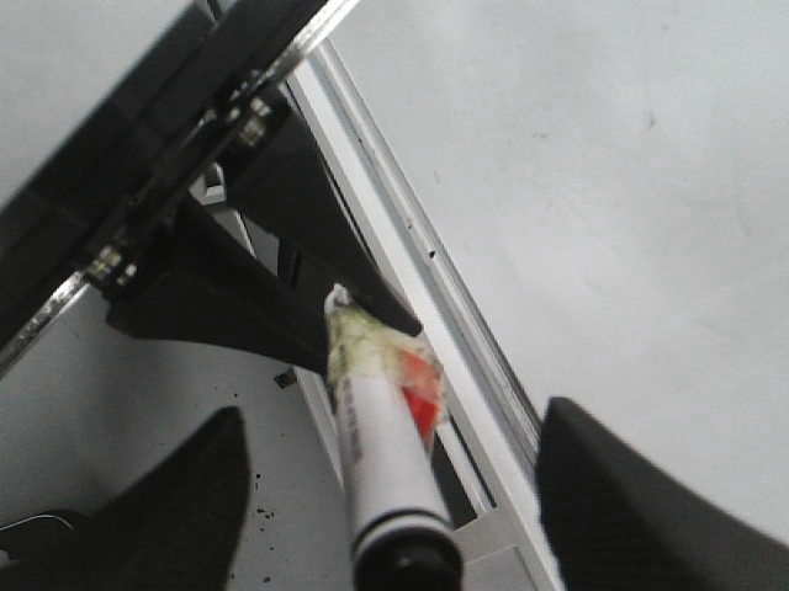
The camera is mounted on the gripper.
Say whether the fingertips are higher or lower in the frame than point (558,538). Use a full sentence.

In the frame, the fingertips appear higher than point (558,538).

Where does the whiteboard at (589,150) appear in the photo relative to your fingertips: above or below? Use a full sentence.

In the photo, the whiteboard at (589,150) is above the fingertips.

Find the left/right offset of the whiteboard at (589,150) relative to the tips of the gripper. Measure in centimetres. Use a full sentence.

I need to move sideways to line up with the whiteboard at (589,150), and the move is 6.0 centimeters right.

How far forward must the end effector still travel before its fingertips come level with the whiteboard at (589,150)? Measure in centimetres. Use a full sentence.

The forward distance from the fingertips along the tool axis to the whiteboard at (589,150) is 9.1 centimeters.

